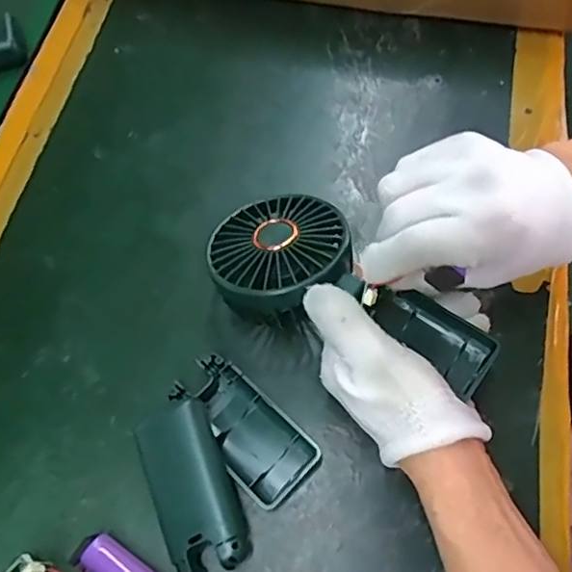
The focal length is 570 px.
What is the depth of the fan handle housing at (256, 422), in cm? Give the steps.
Opposite edges: (196, 360), (312, 470)
Real span: about 9.5 cm
Apparent span = sqrt((312 - 196)^2 + (470 - 360)^2) = 160 px
Distance from the camera = focal length * real span / apparent span = 570 * 9.5 / 160 = 33.8 cm
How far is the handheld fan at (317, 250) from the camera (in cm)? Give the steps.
Opposite edges: (209, 237), (498, 350)
Real span: about 18.3 cm
Apparent span = sqrt((498 - 209)^2 + (350 - 237)^2) = 310 px
Distance from the camera = focal length * real span / apparent span = 570 * 18.3 / 310 = 33.6 cm
